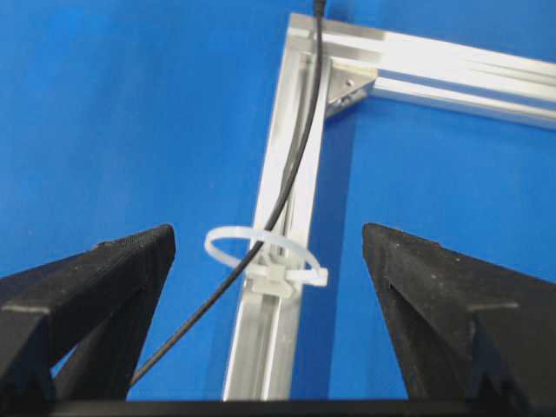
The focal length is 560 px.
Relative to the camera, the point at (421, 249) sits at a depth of 0.118m.
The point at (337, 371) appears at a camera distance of 0.286m.
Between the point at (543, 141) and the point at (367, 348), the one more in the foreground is the point at (367, 348).
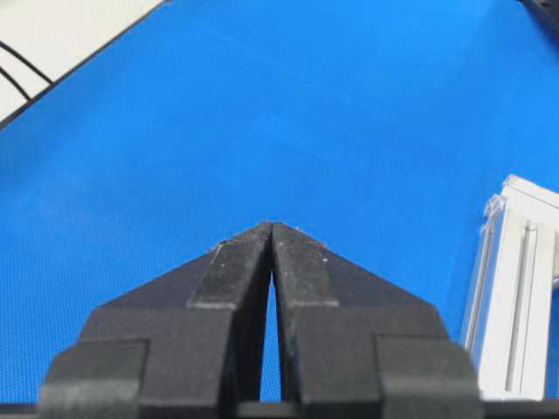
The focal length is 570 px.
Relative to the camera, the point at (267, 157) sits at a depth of 0.329m.
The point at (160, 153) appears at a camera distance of 0.313m.
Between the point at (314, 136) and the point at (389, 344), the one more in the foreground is the point at (389, 344).
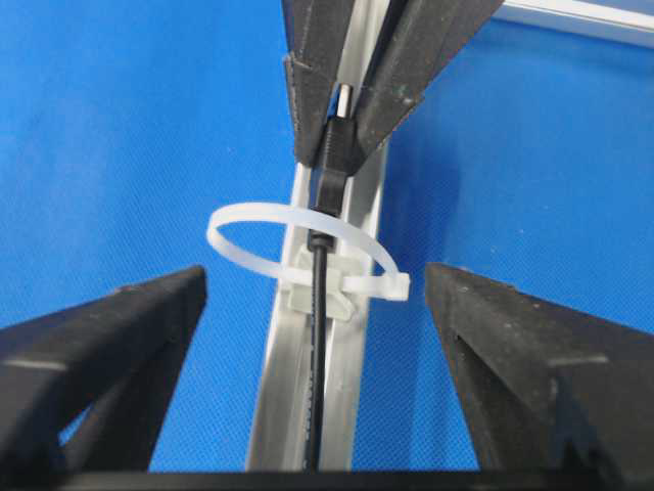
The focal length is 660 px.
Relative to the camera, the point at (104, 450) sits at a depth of 0.108m.
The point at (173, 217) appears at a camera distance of 0.240m.
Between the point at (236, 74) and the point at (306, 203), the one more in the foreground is the point at (306, 203).
